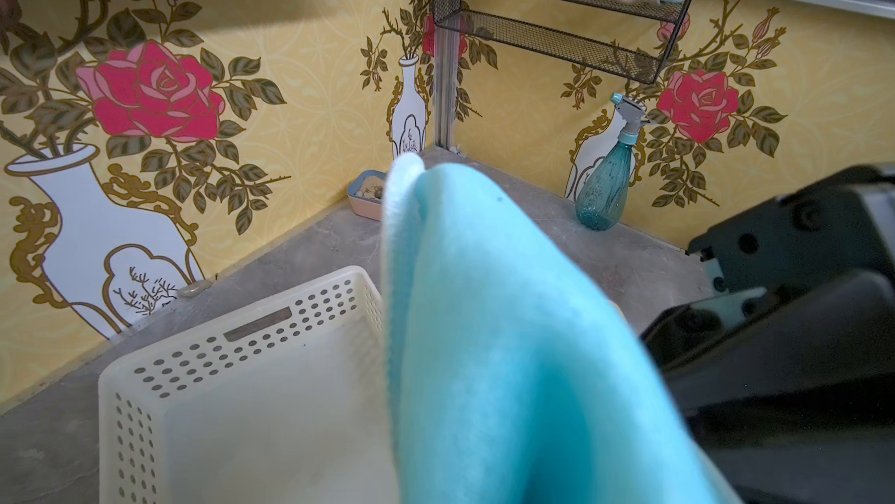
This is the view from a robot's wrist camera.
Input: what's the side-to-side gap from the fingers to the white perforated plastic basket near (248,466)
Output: 23.3 cm to the left
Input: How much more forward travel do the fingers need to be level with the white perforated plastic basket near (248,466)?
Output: Around 14.8 cm
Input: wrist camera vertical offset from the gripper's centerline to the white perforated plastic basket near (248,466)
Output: 24.5 cm down
